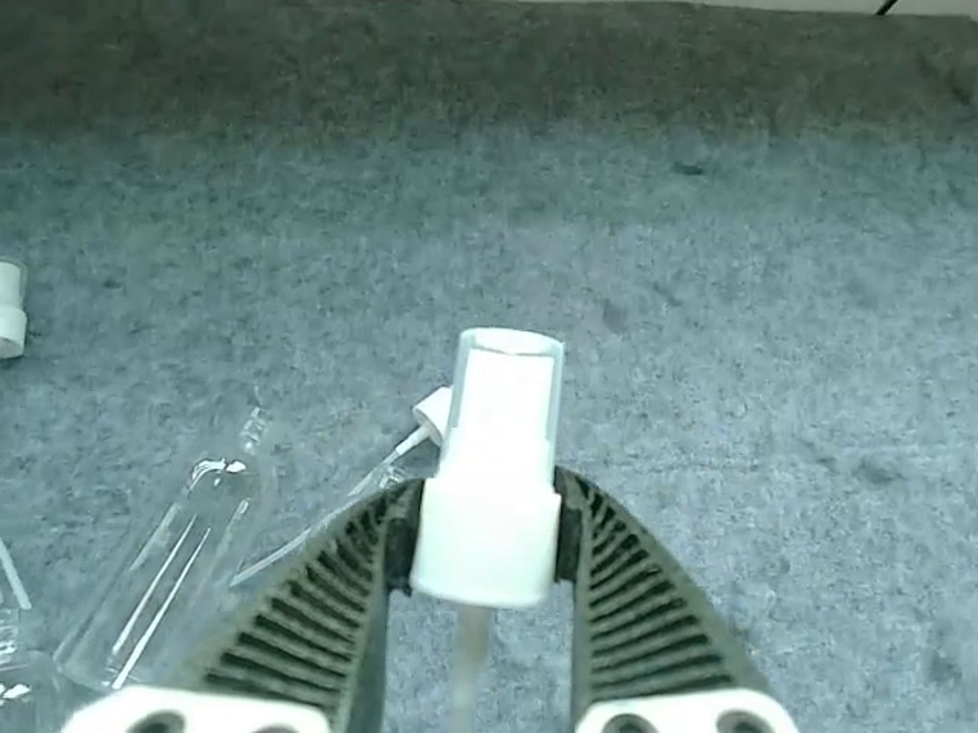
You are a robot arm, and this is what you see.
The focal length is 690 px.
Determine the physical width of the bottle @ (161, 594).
about 4.6 centimeters
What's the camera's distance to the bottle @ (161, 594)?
about 27.6 centimeters
